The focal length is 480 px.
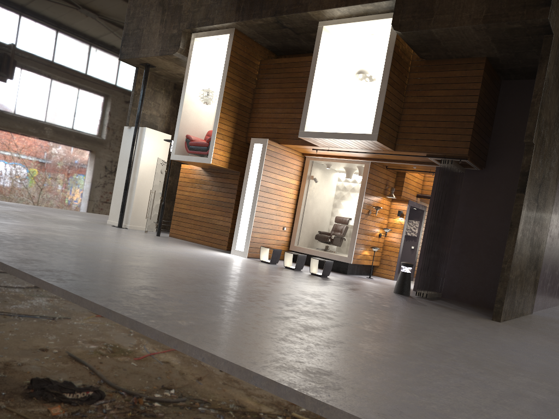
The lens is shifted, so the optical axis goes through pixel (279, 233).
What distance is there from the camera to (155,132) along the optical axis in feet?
50.2

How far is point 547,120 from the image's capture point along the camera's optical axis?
29.8 feet

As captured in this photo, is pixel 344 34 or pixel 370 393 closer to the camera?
pixel 370 393

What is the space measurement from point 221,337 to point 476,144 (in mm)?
8061

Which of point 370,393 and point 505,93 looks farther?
point 505,93

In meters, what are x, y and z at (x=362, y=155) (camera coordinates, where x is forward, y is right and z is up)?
(12.12, 2.09, 1.95)

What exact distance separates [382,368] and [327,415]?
1219 mm

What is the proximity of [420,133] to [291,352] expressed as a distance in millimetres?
7686

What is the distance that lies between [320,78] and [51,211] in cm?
1087

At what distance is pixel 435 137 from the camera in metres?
10.2

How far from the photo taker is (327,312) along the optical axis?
639cm

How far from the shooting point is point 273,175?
12698 millimetres

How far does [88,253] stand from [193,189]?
22.3 feet

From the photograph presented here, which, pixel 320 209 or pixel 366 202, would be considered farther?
pixel 320 209

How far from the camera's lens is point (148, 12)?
14169 millimetres

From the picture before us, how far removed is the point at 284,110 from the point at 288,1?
2.64 metres

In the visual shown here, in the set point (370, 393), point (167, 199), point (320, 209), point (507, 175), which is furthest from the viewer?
point (167, 199)

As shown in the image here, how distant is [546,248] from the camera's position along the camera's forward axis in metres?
11.8

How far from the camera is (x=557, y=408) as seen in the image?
3.87 meters

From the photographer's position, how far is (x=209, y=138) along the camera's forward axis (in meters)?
12.8

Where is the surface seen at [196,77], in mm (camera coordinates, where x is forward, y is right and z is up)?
(13508, -2326, 4359)

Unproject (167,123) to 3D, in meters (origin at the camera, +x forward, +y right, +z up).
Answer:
(16.51, -3.83, 3.76)

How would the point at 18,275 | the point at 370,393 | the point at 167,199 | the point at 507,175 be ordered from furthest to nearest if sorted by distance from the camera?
the point at 167,199 > the point at 507,175 > the point at 18,275 > the point at 370,393
